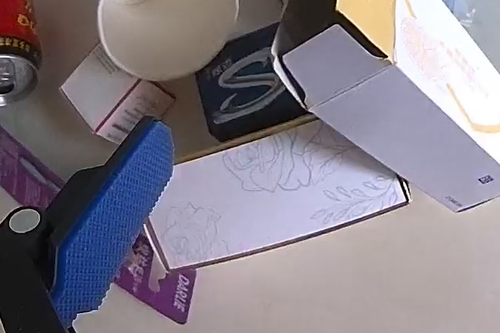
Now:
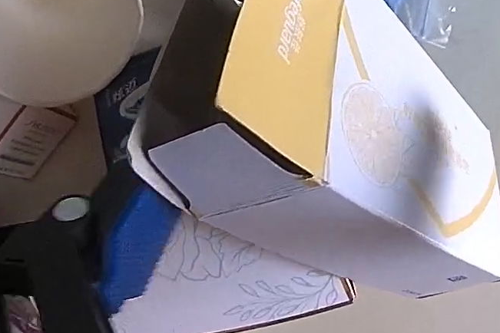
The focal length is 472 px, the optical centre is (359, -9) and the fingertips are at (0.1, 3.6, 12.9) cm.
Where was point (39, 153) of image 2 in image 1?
[143, 124]
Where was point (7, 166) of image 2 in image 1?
[115, 134]
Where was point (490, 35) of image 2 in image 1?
out of view
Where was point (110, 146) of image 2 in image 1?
[210, 108]
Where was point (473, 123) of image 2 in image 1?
[490, 69]
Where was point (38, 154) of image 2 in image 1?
[142, 126]
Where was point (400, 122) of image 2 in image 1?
[438, 49]
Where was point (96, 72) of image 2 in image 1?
[199, 52]
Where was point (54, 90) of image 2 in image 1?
[165, 66]
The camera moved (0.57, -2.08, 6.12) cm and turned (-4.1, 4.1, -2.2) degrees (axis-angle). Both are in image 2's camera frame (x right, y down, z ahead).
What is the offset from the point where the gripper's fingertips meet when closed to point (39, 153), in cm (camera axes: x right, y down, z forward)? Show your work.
In image 1: (143, 124)
Lens distortion: too large to triangulate
Estimated depth ~ 16.7 cm
Right of the camera ~ -14.4 cm
Down from the camera ~ 7.3 cm
From the fingertips = (right, down, depth) - fingertips = (-14.4, 7.3, 16.7) - (0.1, 3.6, 12.9) = (-14.5, 3.7, 3.8) cm
If I closed now, would that point be between the fingertips? no
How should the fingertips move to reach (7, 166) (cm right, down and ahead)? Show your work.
In image 1: (115, 134)
Lens distortion: too large to triangulate
Estimated depth ~ 15.1 cm
Right of the camera ~ -15.2 cm
Down from the camera ~ 7.6 cm
From the fingertips = (right, down, depth) - fingertips = (-15.2, 7.6, 15.1) - (0.1, 3.6, 12.9) = (-15.3, 4.0, 2.2) cm
If I closed now, would that point be between the fingertips? no
